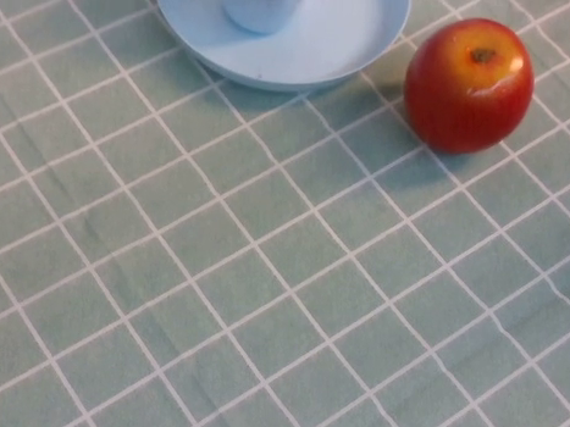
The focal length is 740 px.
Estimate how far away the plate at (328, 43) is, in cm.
52.3
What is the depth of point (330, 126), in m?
0.522
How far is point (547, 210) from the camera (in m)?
0.504
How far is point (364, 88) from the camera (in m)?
0.535
